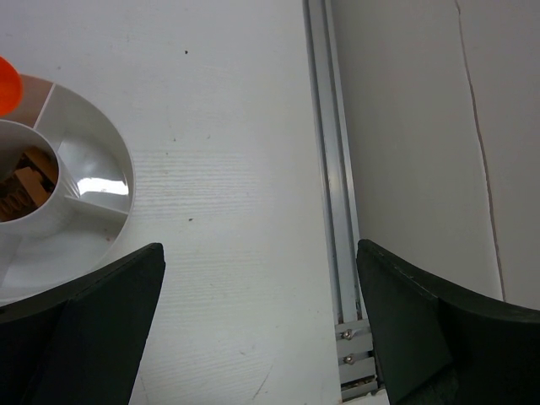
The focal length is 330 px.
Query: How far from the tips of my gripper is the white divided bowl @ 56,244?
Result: approximately 223 millimetres
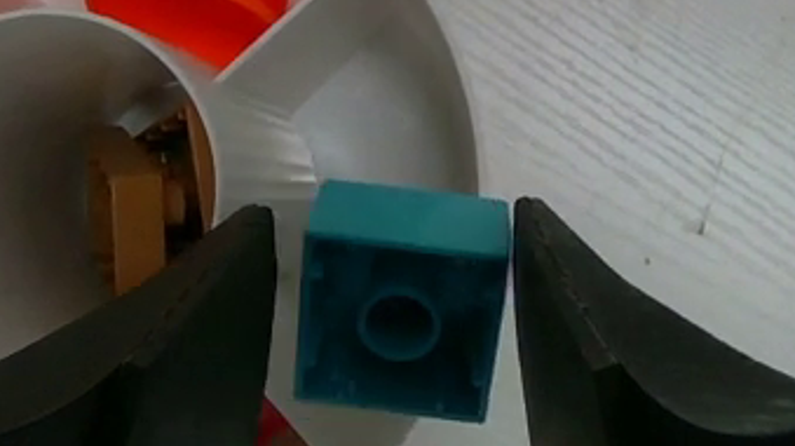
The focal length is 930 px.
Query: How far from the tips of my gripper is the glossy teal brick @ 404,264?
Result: approximately 12 millimetres
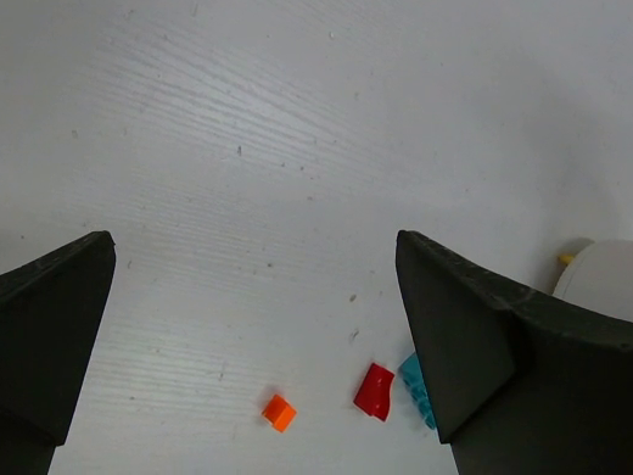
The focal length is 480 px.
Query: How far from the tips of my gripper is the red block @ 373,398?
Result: approximately 235 millimetres
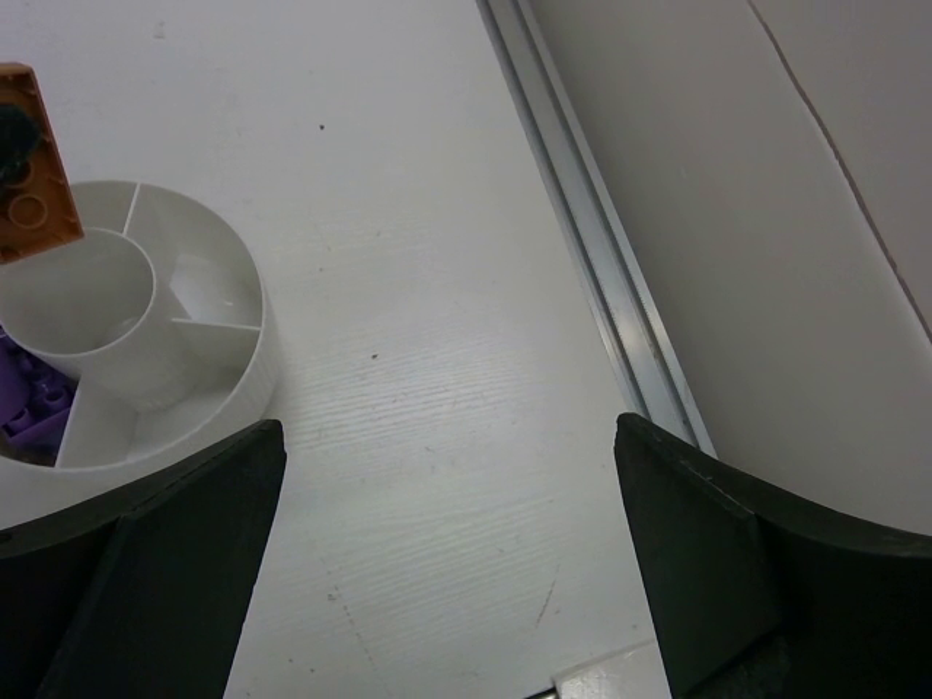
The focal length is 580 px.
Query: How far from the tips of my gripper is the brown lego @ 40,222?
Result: approximately 183 millimetres
